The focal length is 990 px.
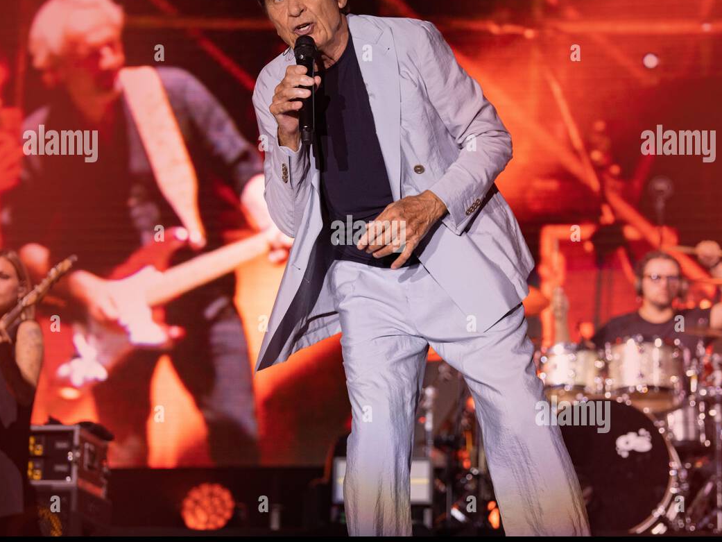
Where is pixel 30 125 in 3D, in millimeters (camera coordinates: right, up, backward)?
(-1921, 844, -5796)

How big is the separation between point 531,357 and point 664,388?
318 cm

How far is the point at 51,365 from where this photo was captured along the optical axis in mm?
5648

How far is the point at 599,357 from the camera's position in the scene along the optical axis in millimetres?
5278

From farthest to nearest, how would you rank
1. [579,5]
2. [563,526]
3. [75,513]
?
[579,5]
[75,513]
[563,526]

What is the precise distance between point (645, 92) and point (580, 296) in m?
1.22

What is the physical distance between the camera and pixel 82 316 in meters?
5.72

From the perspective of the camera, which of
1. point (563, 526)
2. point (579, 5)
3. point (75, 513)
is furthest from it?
point (579, 5)

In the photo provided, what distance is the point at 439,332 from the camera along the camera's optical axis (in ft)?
7.36

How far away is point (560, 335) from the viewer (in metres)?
5.71

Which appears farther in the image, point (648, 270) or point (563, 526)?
point (648, 270)

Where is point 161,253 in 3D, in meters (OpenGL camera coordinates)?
(-1.15, 0.10, -5.75)

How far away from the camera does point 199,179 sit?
5.80 metres

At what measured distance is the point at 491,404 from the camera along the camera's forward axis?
220cm

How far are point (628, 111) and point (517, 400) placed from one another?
3879 millimetres

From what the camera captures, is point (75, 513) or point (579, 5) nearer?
point (75, 513)

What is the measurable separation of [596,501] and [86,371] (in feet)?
9.45

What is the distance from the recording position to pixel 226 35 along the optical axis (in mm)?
5804

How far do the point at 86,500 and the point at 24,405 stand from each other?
22.3 inches

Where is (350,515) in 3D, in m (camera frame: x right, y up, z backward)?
(-0.02, -0.53, -2.17)

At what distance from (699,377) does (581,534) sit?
3.38m

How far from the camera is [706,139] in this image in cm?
557
